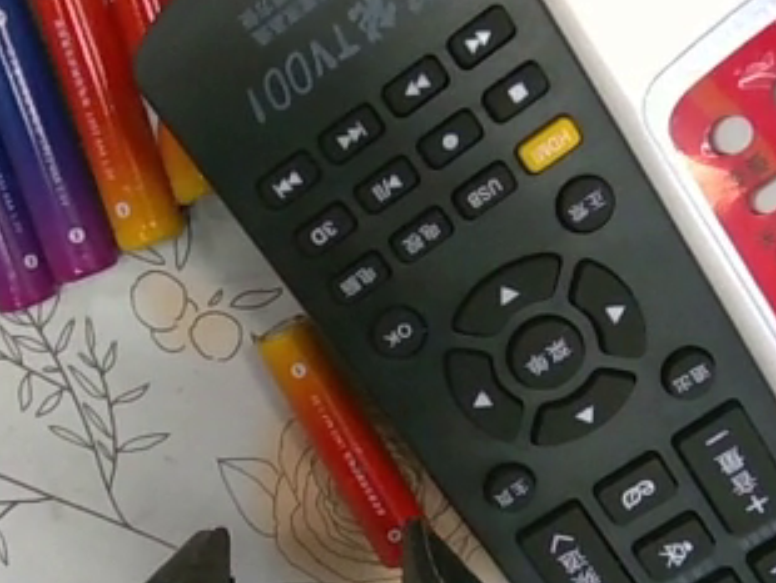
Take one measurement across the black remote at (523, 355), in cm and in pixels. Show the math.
Physical span ≈ 4.6 cm
Endpoints: (396, 430), (692, 256)
Span in the image = sqrt((692 - 396)^2 + (430 - 256)^2) = 343 px
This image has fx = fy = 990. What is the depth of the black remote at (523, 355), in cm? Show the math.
Distance from the camera = focal length * physical span / span in the image = 990 * 4.6 / 343 = 13.3 cm
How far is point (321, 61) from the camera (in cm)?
12.1
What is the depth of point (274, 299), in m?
0.155
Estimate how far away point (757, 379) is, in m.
0.136
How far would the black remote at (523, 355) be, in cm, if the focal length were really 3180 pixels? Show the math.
Distance from the camera = focal length * physical span / span in the image = 3180 * 4.6 / 343 = 42.6 cm
